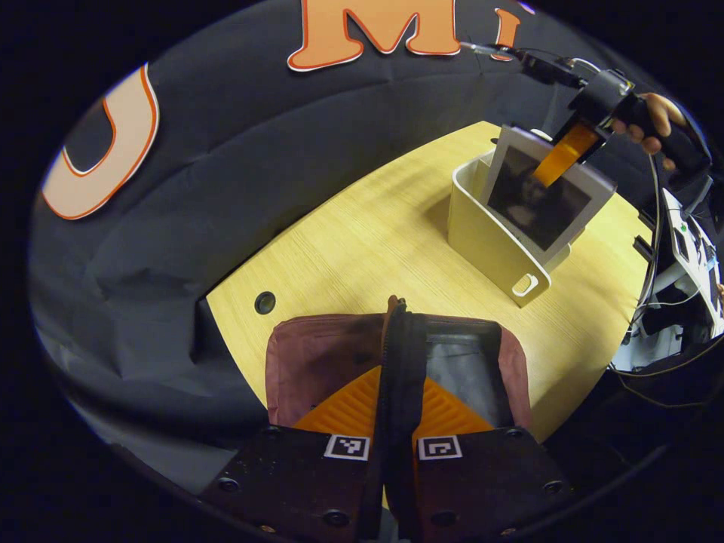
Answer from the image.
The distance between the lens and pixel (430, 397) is 0.10m.
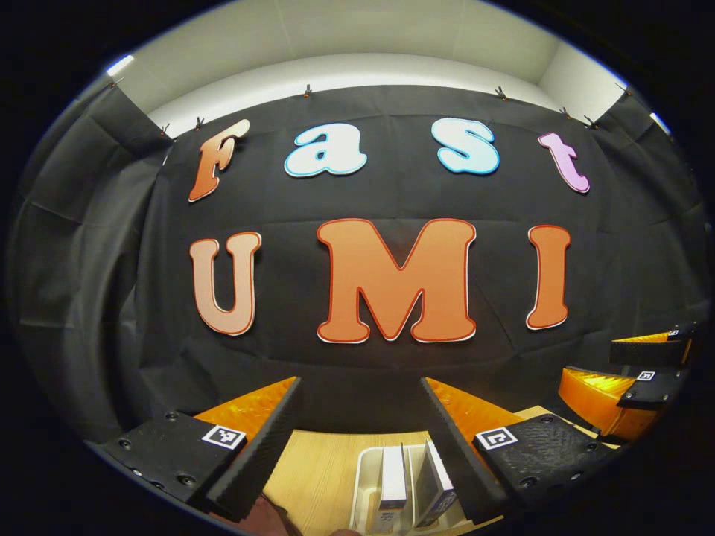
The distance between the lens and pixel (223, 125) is 0.70m.
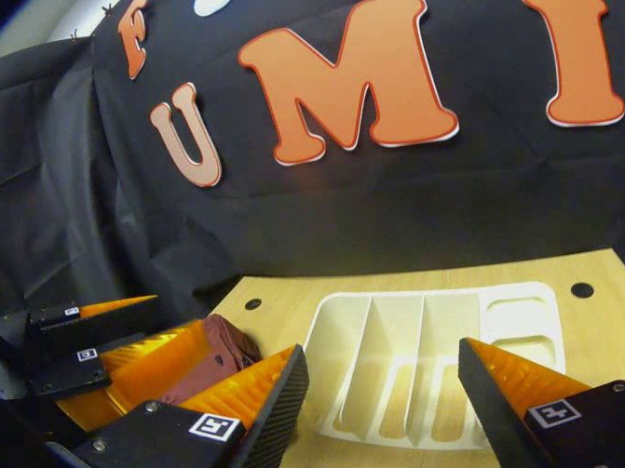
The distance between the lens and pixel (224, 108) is 0.56m.
